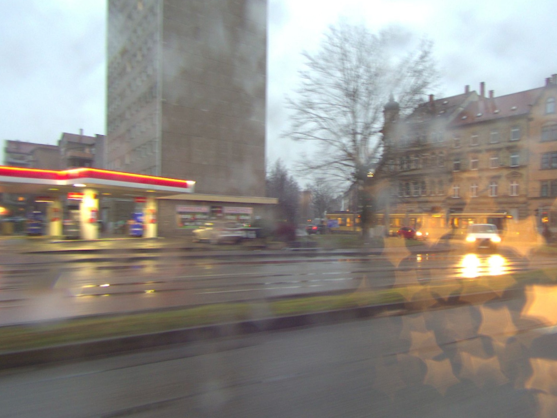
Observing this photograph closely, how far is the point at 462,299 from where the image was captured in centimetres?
703

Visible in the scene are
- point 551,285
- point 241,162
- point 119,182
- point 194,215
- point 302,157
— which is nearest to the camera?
point 551,285

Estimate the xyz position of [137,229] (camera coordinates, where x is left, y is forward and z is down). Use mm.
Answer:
(10882, 30445, 1549)

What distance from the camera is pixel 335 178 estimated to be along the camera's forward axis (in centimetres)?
3072

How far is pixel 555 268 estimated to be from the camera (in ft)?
33.6

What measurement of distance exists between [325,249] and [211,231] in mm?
7388

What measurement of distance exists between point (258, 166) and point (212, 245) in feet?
81.1

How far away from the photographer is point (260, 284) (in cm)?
894

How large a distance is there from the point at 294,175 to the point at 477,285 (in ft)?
81.7

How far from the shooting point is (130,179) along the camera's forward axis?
26267mm

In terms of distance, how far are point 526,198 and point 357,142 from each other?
32860 millimetres

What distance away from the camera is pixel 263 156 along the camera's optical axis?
152ft

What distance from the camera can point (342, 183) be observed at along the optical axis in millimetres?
32346

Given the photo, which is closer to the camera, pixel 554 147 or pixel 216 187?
pixel 216 187

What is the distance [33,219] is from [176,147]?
565 inches

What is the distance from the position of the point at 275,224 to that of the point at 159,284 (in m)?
16.1

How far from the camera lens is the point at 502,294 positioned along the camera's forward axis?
747 centimetres

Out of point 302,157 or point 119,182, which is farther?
point 302,157

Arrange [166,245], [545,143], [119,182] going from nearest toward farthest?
[166,245] < [119,182] < [545,143]

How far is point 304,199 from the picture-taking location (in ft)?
76.9

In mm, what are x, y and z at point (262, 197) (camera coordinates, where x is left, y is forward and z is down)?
(1895, 45757, -1235)

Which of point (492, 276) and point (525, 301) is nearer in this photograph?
point (525, 301)

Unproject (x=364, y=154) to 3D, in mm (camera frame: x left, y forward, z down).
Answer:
(-6437, 28683, -3871)
